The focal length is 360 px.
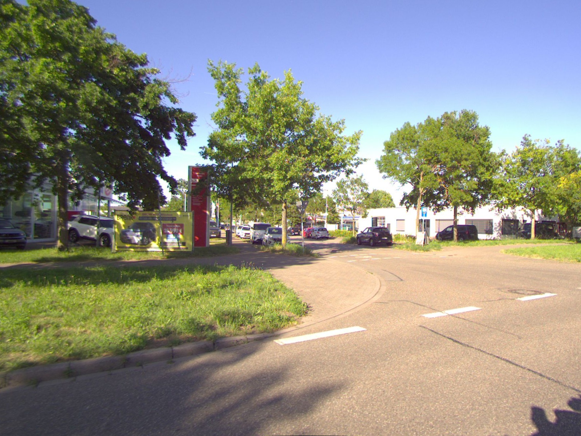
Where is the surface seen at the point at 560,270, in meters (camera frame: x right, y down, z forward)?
(9.24, 1.72, 11.69)

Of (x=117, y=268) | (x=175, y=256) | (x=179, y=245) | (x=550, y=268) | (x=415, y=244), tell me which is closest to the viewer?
(x=117, y=268)

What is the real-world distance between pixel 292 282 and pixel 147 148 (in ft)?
31.5

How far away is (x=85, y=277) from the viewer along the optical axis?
9.39 meters

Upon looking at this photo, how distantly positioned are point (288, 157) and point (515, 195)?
25.6 metres

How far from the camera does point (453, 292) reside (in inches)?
321

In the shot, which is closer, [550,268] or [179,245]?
[550,268]

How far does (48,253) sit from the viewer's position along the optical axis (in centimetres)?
1465

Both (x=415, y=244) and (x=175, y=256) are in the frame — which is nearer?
(x=175, y=256)

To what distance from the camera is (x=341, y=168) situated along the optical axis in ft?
71.1

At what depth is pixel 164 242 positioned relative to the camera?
1651 cm

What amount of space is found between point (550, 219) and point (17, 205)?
190 ft

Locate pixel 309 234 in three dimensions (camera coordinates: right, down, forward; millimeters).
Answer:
(2769, 2341, 50893)

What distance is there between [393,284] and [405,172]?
50.3 ft

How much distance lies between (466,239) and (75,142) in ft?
85.0

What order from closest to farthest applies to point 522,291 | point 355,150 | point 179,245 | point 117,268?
point 522,291 → point 117,268 → point 179,245 → point 355,150

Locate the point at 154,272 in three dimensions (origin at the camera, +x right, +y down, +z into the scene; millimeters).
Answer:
(-3637, 1419, 9854)

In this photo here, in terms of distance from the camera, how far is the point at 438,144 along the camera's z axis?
875 inches

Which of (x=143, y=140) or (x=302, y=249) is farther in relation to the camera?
(x=302, y=249)

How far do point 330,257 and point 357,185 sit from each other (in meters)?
19.6

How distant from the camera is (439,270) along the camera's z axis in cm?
1211

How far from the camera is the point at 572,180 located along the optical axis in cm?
2926

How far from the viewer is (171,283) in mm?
8636
